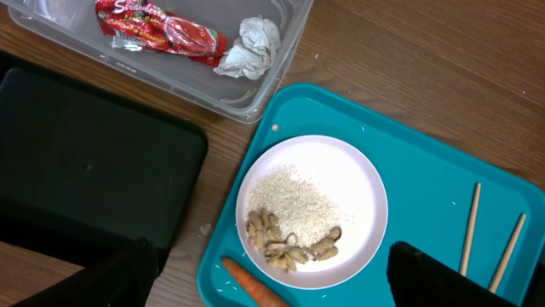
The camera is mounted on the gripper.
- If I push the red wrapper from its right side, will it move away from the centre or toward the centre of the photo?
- Away from the centre
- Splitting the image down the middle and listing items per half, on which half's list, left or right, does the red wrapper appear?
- Left
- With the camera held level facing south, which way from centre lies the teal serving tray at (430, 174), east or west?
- West
